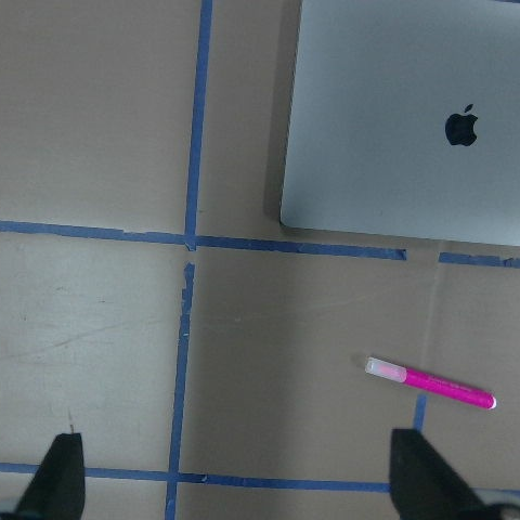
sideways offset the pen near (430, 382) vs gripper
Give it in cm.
My estimate is 21.4 centimetres right.
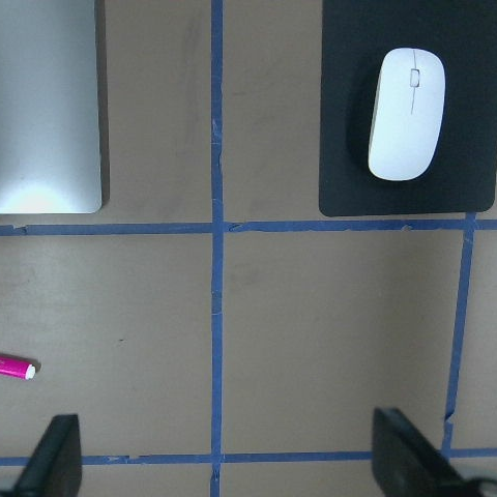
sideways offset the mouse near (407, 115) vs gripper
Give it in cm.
My estimate is 17.5 centimetres right.
